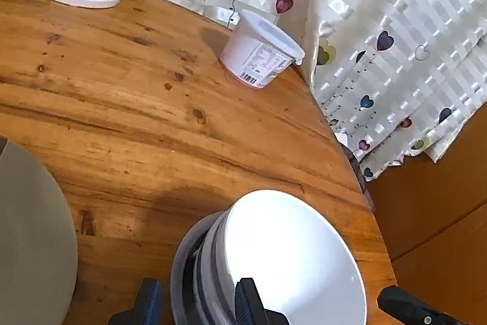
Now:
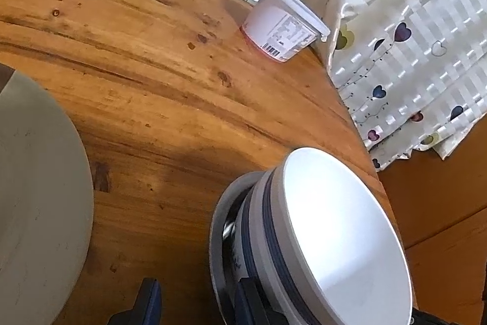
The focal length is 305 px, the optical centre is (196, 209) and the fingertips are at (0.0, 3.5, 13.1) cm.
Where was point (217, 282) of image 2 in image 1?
[178, 314]
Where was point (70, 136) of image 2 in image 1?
[56, 197]
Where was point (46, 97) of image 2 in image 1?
[35, 163]
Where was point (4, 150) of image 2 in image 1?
[5, 209]
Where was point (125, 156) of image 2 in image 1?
[107, 203]
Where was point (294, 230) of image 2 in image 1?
[230, 274]
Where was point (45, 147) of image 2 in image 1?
[37, 207]
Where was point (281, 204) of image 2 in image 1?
[221, 251]
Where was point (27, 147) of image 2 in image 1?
[23, 207]
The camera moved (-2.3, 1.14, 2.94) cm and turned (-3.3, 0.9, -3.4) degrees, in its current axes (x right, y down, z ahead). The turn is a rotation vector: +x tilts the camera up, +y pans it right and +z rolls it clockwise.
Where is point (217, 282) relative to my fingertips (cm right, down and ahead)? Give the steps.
Same point in image 1: (178, 314)
Lens distortion: small
Corrected for the turn = (178, 314) rotated by (3.3, -0.9, 3.4) degrees = (168, 293)
Shift in x = 168 - 217 = -49 px
Pixels from centre = 168 - 196 = -28 px
Depth = (focal length * move right - pixels from centre * move ahead) / shift = (305 * (-2.3) - (-28) * 2.94) / (-49) = (-701.5 - (-82.32)) / (-49) = -619.18 / (-49) = 12.6 cm
Right of the camera = (x - centre x) * depth / focal length = (217 - 196) * 12.6 / 305 = 0.9 cm
Down from the camera = (y - centre y) * depth / focal length = (282 - 209) * 12.6 / 305 = 3.0 cm
From the fingertips = (right, down, depth) - fingertips = (0.9, 3.0, 12.6) - (0.0, 3.5, 13.1) = (0.9, -0.5, -0.5) cm
Would closing now pinch that exact spot? yes
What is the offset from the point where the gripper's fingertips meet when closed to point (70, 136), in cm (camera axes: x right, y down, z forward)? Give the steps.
Same point in image 1: (56, 197)
Lens distortion: too large to triangulate
Estimated depth ≈ 12.4 cm
Right of the camera ≈ -5.6 cm
Down from the camera ≈ -3.2 cm
From the fingertips = (right, down, depth) - fingertips = (-5.6, -3.2, 12.4) - (0.0, 3.5, 13.1) = (-5.6, -6.7, -0.7) cm
Would closing now pinch that exact spot? no
